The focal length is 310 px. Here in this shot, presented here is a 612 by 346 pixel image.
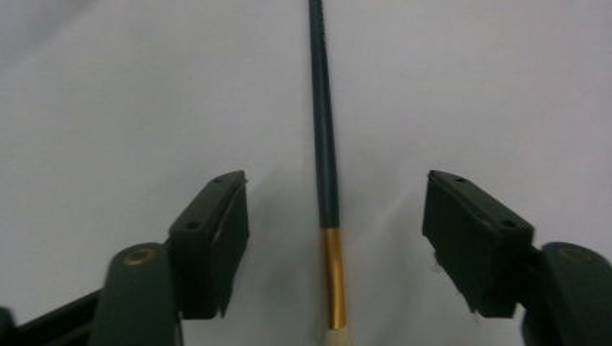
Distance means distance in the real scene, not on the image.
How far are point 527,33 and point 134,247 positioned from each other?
0.584ft

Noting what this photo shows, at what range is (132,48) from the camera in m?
0.128

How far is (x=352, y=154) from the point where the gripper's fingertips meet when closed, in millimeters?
25

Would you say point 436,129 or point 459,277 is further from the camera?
point 436,129

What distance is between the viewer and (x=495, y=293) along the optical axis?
7.0 centimetres

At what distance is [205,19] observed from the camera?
132 mm

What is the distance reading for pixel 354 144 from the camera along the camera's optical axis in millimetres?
131

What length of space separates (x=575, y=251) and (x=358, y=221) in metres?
0.072

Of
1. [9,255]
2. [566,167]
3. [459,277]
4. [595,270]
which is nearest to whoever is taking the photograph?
[595,270]

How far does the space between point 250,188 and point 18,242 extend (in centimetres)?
8.9

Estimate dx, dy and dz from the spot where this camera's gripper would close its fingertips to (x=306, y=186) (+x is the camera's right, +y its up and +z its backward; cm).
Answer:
(-0.9, 0.2, -1.4)

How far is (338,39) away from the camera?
136 millimetres

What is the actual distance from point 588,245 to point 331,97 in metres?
0.129

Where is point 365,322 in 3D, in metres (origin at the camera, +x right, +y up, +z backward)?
(0.024, -0.059, -0.124)

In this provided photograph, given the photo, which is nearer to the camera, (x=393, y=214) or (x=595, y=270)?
(x=595, y=270)

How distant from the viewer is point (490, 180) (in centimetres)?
13.4

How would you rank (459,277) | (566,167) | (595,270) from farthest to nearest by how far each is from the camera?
(566,167), (459,277), (595,270)

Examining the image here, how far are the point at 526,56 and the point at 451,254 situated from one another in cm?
11.4

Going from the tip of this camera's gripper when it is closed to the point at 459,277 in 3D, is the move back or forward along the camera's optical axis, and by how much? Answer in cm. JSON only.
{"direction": "back", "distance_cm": 3.3}

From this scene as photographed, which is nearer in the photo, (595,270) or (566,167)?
(595,270)

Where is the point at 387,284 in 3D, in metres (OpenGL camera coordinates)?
(0.033, -0.045, -0.126)

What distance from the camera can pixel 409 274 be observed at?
12.7cm

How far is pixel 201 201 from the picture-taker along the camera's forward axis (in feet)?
0.256

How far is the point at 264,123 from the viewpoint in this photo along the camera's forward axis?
12.9cm

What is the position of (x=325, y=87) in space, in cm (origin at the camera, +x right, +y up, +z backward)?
(0.8, 3.6, -13.1)

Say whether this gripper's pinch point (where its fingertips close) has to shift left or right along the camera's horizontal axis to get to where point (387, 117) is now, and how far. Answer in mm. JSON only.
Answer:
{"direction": "right", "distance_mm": 25}

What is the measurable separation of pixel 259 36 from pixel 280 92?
0.026 metres
